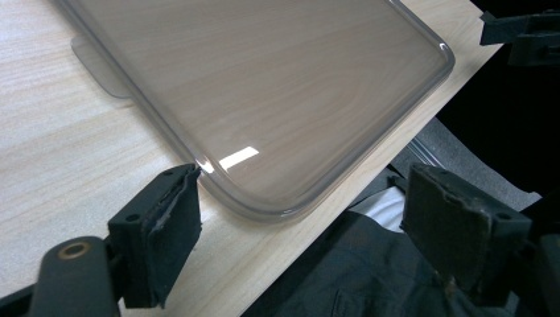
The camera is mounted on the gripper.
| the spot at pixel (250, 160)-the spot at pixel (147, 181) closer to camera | The spot at pixel (147, 181). |
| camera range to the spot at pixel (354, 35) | 269 millimeters. |
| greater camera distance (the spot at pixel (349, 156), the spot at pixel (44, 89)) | The spot at pixel (349, 156). |
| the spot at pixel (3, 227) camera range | 100 millimeters. |
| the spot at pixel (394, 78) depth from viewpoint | 258 millimeters. |
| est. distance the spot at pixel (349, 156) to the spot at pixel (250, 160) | 68 millimeters. |
